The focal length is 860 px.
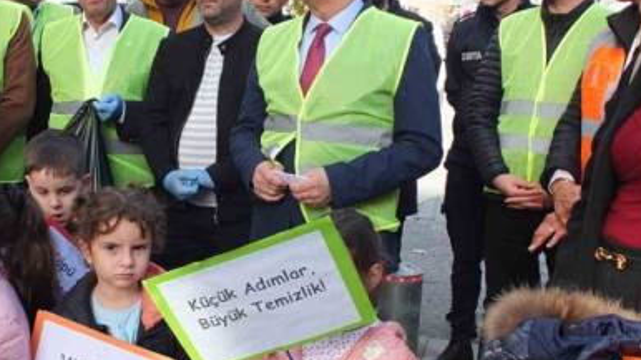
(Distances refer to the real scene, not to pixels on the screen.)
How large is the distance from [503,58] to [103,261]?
2020 millimetres

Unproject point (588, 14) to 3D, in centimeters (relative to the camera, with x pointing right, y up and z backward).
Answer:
(108, 67, -359)

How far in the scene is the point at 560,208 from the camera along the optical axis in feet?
9.66

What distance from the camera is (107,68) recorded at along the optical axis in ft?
12.8

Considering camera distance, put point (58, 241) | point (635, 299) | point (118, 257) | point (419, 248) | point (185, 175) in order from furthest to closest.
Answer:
1. point (419, 248)
2. point (185, 175)
3. point (58, 241)
4. point (118, 257)
5. point (635, 299)

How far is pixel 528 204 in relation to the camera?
11.5ft

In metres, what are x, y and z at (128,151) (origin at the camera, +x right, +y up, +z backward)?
(-0.87, 0.13, -3.84)

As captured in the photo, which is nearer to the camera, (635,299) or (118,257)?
(635,299)

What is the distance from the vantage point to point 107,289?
255 cm

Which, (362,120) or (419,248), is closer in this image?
(362,120)

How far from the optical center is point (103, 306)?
253cm

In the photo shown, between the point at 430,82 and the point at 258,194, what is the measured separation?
0.76 metres

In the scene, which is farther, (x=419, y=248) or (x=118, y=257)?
(x=419, y=248)

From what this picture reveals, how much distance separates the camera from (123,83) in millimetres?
3895

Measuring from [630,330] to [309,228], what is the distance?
0.68 m

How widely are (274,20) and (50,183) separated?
111 inches

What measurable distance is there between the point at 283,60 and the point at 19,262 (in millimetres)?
1225

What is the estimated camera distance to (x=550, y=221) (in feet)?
9.38

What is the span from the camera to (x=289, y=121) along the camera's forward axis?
318 cm

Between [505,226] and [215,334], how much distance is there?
197cm

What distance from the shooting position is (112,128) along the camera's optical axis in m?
3.81

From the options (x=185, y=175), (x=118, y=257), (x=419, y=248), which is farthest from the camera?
(x=419, y=248)

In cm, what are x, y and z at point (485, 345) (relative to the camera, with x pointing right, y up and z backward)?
(34, -35, -183)
